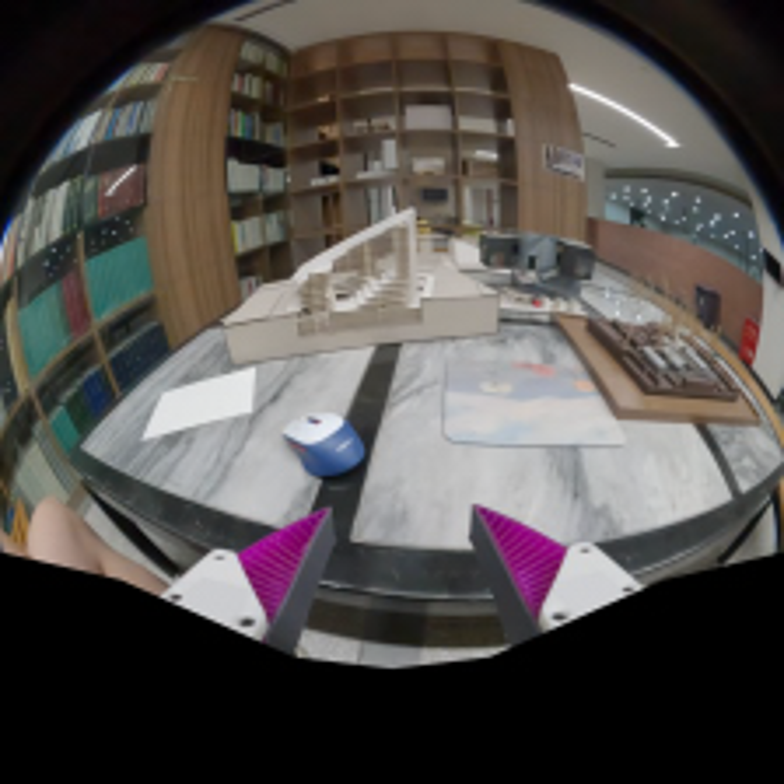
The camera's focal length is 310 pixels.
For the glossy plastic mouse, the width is 0.065 meters.
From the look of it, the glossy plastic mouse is 0.310 meters from the camera.
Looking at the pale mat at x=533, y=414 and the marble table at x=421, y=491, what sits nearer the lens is the marble table.
